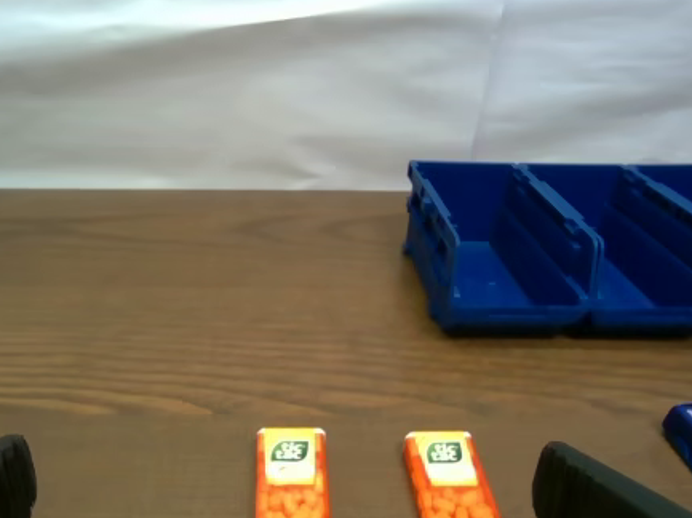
Projected onto the approach axis, the distance from the fingertips to the orange box at <456, 504> comes to 11.7 centimetres.
The horizontal and vertical correction to target the orange box at <456, 504> is 8.5 centimetres to the right and 14.2 centimetres down.
